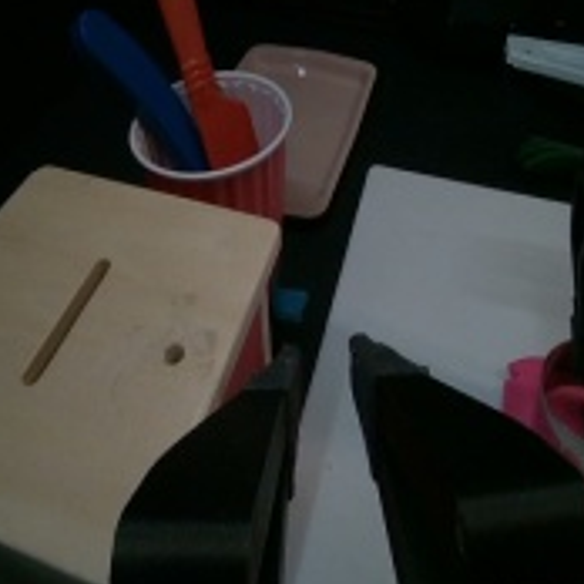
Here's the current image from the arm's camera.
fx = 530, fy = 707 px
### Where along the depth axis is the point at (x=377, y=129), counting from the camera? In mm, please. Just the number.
497

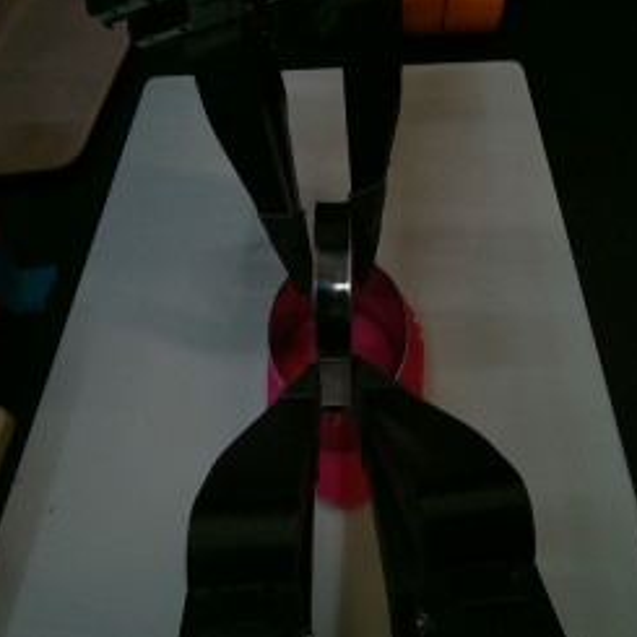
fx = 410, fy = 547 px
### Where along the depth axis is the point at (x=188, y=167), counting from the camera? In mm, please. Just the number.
243

